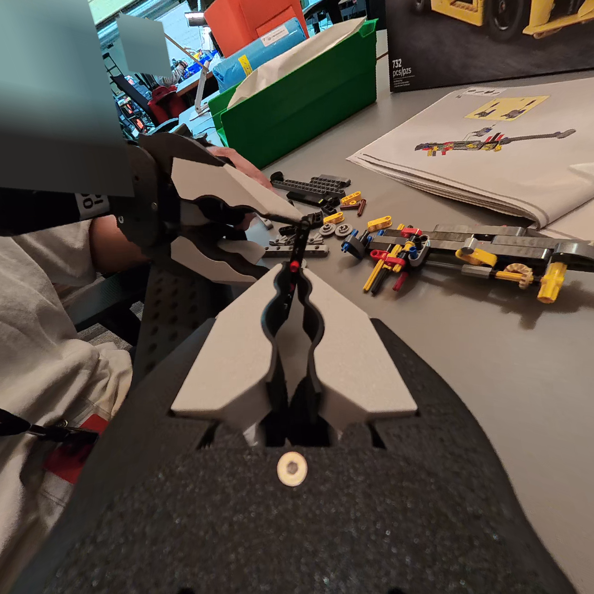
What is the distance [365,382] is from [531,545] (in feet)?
0.130

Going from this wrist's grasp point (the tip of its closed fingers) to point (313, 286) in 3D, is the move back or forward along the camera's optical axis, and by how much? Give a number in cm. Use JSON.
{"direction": "back", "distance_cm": 3.8}

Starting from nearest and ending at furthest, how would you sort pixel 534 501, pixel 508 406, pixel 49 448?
pixel 534 501 → pixel 508 406 → pixel 49 448

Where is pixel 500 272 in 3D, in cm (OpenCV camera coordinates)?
(12.9, -1.6, 15.8)

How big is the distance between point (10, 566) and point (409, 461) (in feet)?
0.899

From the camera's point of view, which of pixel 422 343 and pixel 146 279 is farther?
pixel 146 279

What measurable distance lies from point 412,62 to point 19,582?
1.948 ft

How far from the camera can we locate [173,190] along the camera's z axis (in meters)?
0.185

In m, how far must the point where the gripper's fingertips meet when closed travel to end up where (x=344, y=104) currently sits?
0.444

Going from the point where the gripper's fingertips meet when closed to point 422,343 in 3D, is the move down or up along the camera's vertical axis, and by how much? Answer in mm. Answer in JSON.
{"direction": "down", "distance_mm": 46}

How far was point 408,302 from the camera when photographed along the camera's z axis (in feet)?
0.620

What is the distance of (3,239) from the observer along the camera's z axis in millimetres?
258

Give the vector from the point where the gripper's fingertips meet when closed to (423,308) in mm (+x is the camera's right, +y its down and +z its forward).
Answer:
(93, 24, 30)

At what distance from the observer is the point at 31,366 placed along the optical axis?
0.223 metres

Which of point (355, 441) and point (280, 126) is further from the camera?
point (280, 126)

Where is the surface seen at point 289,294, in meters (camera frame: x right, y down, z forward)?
(-0.004, -0.001, 0.137)

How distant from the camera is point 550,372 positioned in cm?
13.3

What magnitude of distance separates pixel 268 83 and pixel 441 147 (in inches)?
11.09

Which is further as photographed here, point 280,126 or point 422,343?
point 280,126

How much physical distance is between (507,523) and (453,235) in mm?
187

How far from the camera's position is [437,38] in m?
0.353

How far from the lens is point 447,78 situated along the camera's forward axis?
1.234 ft

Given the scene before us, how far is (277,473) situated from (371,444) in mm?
23

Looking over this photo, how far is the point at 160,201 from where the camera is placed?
0.595 ft

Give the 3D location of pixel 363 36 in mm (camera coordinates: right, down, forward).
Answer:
(101, -400, 383)

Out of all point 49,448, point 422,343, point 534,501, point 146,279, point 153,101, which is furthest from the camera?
point 153,101

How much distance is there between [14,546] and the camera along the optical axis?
0.542 ft
